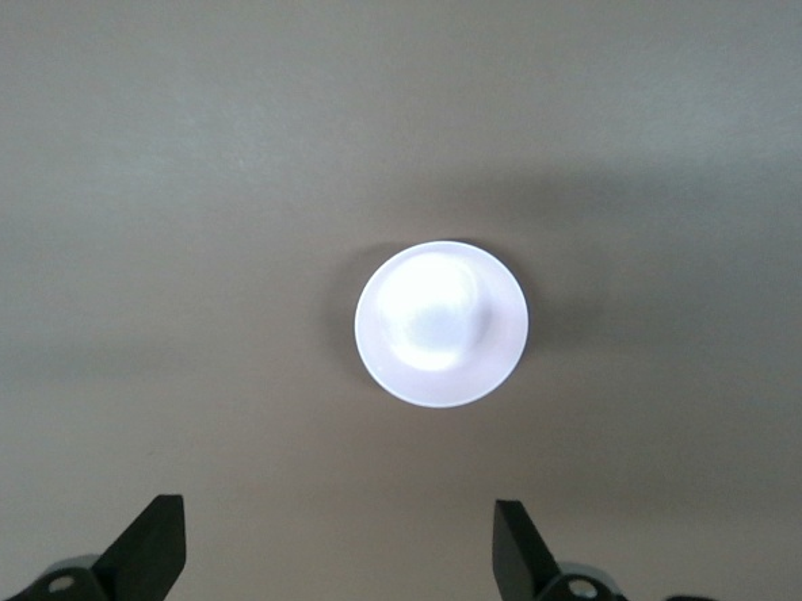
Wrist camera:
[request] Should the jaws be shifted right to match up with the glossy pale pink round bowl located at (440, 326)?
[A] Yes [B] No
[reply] A
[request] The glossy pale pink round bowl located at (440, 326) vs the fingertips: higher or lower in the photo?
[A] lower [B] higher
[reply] B
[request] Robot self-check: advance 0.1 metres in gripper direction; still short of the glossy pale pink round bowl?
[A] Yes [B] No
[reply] A
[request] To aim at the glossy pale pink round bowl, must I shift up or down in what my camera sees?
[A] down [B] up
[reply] B
